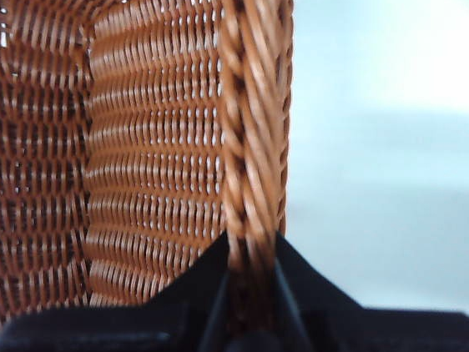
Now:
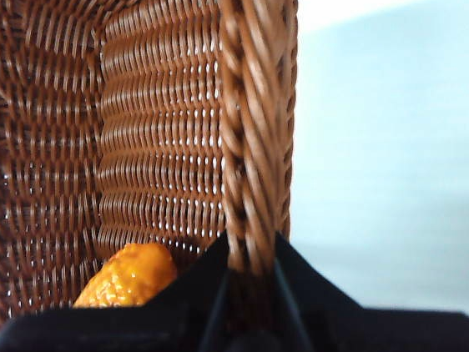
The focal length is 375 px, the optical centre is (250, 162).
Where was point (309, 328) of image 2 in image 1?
on the gripper
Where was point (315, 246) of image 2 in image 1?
hidden
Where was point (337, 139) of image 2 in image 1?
hidden
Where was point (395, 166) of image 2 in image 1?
[314, 48]
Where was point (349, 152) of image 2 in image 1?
hidden
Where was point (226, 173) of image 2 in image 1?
moved
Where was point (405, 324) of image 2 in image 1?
on the gripper
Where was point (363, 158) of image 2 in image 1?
hidden
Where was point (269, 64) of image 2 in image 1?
moved
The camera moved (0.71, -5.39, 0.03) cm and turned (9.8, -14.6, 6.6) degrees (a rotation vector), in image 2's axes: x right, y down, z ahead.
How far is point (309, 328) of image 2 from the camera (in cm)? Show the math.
Same point in image 1: it moves with the camera, so can't triangulate
Depth ≈ 6.9 cm
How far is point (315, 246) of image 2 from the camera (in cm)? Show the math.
Same point in image 1: hidden, so can't triangulate
Depth ≈ 31.3 cm
